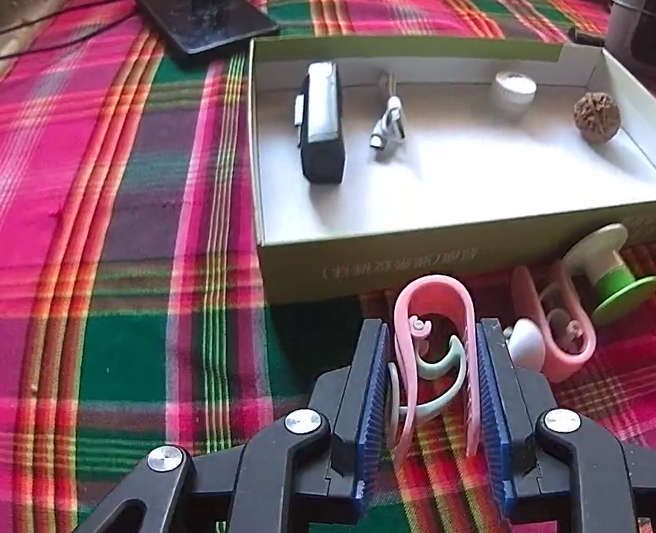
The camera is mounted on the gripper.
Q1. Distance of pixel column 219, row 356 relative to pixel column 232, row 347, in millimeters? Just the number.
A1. 6

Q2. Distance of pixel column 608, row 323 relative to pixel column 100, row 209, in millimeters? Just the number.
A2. 236

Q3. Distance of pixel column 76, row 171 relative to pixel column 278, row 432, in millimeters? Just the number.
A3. 202

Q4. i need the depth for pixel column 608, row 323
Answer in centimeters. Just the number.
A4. 16

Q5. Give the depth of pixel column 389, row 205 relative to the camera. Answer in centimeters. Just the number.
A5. 21

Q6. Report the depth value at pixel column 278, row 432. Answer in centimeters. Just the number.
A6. 8

